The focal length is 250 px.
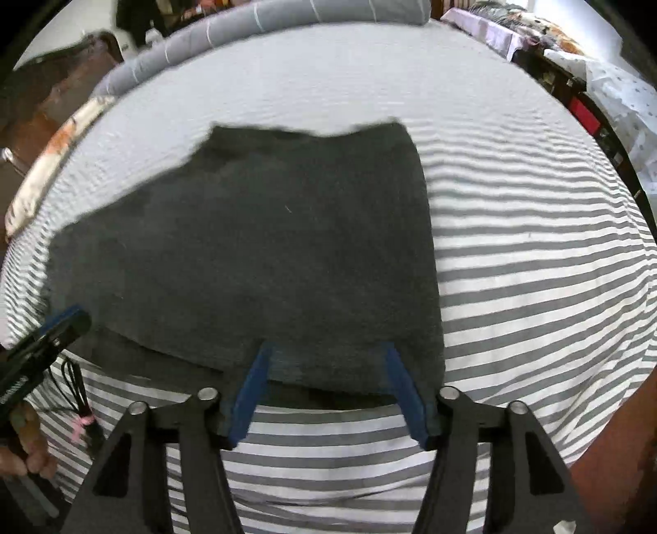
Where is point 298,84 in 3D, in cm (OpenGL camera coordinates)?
(-4.1, 28.6, -29.4)

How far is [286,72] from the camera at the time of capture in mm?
324

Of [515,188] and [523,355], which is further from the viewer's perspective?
[515,188]

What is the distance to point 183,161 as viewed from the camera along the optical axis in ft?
0.811

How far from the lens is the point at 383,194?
0.611 feet

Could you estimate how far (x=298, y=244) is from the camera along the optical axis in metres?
0.177

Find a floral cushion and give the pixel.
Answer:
[53,156]

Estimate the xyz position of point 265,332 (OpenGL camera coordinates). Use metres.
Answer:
(-0.039, -0.036, -0.158)

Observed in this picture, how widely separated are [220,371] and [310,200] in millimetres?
142

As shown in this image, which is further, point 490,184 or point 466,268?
point 490,184

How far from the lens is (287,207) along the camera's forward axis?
191mm

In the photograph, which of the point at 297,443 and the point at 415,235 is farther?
the point at 415,235

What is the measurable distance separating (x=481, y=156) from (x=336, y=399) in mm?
261

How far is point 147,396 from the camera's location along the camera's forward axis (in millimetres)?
159

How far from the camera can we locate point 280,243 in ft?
0.588

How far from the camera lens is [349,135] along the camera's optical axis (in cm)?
20.9

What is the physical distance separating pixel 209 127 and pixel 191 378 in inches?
12.03

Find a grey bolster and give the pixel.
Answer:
(263, 21)

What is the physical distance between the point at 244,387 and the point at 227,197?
175mm
